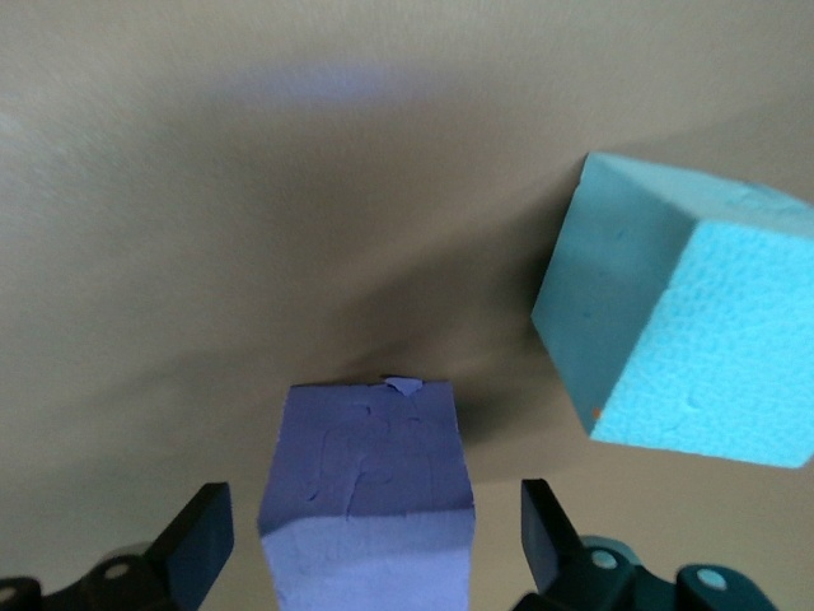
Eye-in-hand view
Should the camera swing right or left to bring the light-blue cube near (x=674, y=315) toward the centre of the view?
Right.
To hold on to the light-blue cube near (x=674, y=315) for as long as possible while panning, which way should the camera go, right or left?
Right.
